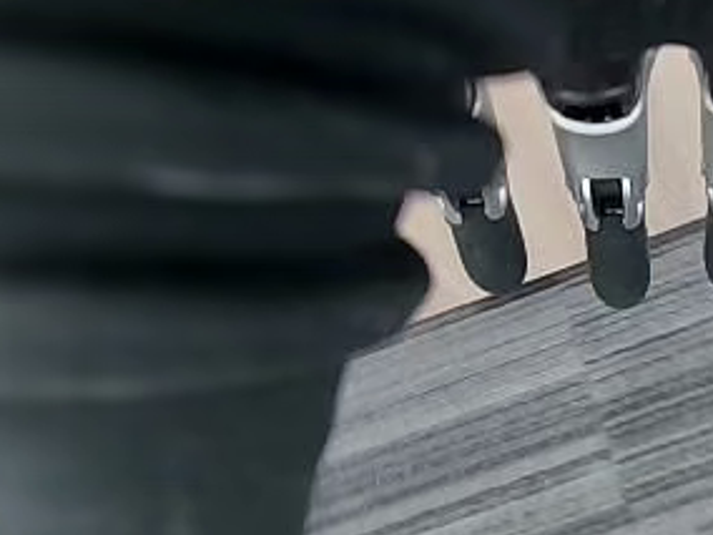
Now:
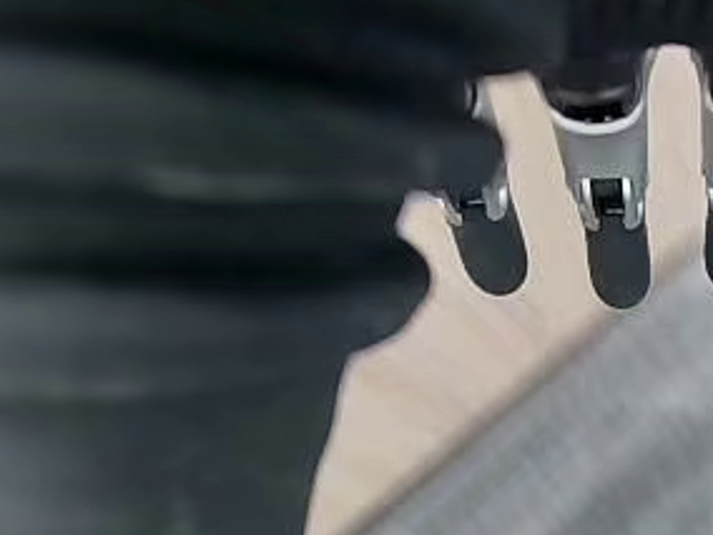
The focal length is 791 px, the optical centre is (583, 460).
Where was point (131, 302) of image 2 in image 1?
on the gripper
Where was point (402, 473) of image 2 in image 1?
hidden
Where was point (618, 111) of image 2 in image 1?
on the gripper
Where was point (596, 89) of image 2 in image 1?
on the gripper
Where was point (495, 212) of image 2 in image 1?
on the gripper
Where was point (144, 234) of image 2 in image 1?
on the gripper
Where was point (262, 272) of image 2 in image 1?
on the gripper
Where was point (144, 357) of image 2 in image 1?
on the gripper
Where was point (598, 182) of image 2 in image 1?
on the gripper
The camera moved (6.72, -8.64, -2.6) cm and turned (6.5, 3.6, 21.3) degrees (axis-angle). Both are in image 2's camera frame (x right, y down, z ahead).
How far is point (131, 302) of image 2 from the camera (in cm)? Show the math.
In image 1: it moves with the camera, so can't triangulate
Estimated depth ~ 5.0 cm
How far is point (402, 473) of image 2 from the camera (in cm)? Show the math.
In image 1: hidden, so can't triangulate
Estimated depth ~ 59.5 cm
